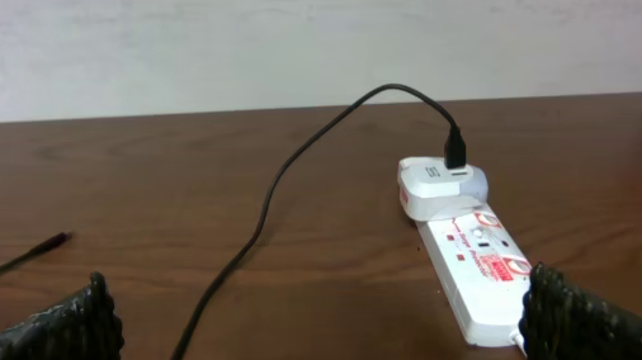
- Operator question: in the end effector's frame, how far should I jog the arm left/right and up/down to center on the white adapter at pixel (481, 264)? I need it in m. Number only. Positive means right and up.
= (+0.121, -0.115)
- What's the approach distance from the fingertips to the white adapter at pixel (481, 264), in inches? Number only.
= 6.7
